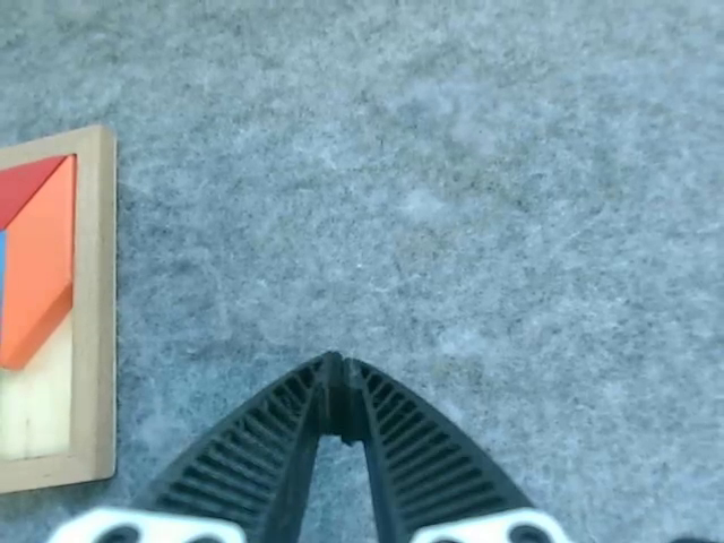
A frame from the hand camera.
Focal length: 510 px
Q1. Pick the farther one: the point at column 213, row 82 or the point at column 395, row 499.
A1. the point at column 213, row 82

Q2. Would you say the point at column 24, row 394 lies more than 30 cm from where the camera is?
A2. no

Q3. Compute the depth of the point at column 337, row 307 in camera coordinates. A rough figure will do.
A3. 15 cm

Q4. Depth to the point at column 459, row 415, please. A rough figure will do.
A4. 14 cm

